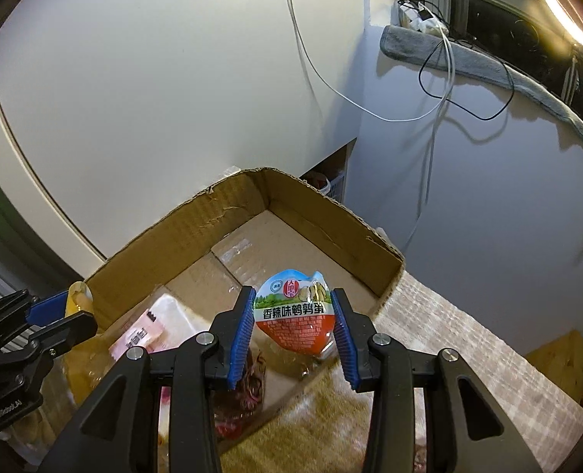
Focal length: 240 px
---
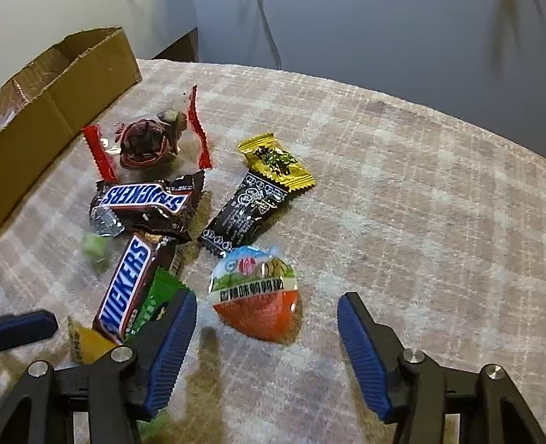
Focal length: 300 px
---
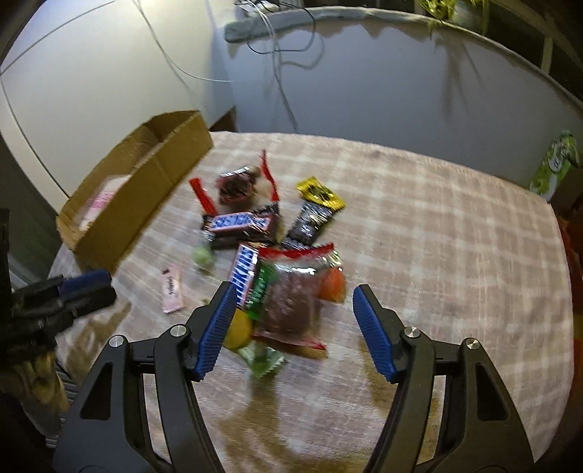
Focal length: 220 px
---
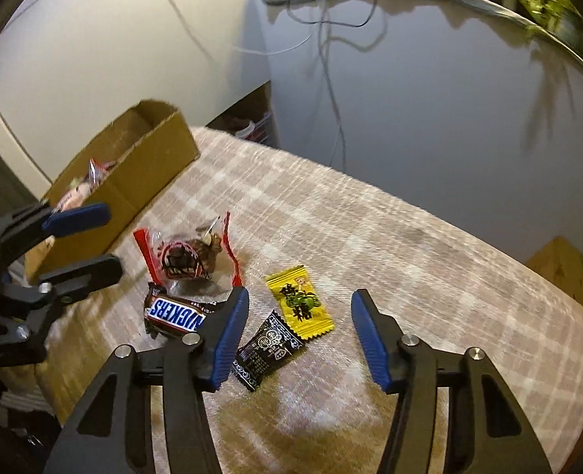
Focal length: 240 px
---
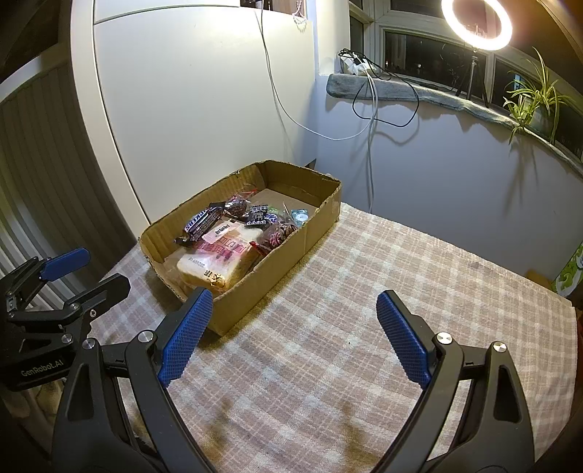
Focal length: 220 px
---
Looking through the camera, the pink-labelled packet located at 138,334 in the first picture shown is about 13.2 centimetres away.
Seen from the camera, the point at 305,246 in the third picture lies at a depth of 19.2 centimetres.
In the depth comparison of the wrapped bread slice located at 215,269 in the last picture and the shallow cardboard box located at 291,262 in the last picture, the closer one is the wrapped bread slice.
